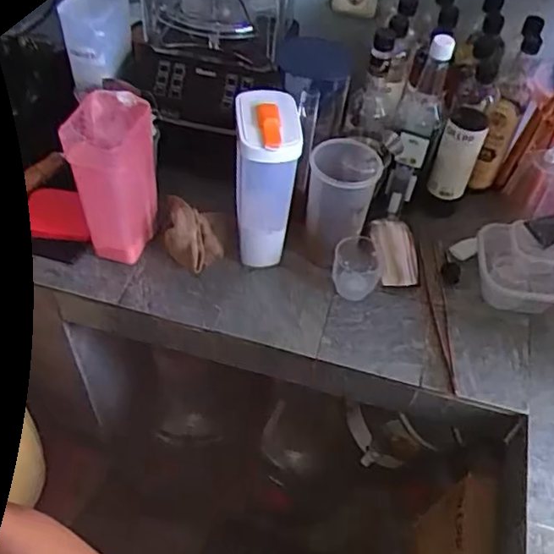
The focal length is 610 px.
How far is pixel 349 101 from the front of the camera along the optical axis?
3.089 ft

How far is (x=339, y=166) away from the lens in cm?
90.2

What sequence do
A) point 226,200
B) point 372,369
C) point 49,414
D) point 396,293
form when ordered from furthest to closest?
point 49,414 > point 226,200 > point 396,293 > point 372,369

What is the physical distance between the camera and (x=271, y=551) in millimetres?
1489

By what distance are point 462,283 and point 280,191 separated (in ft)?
1.081

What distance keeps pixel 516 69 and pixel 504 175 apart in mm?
181

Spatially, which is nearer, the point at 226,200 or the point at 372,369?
the point at 372,369

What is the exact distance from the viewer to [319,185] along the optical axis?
853 mm

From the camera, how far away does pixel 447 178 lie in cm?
97.7

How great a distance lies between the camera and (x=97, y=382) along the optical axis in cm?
121.4

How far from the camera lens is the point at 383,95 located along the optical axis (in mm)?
963

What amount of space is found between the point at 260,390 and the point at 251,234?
451 millimetres

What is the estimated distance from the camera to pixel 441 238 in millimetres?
1006

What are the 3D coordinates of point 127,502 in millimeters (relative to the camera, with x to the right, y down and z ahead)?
(-331, 499, 1353)

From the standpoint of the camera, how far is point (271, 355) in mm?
875

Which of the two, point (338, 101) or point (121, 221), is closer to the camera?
point (121, 221)

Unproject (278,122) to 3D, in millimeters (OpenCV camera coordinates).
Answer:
(2, -193, 768)

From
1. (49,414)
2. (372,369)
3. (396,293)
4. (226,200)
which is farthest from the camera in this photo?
(49,414)

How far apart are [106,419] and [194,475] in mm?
237

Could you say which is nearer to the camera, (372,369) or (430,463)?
(372,369)

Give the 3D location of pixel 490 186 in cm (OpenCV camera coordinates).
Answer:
(37.8, -16.0, 107.7)

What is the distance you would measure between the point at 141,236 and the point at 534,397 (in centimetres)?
59.5

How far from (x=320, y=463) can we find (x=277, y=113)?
2.685ft
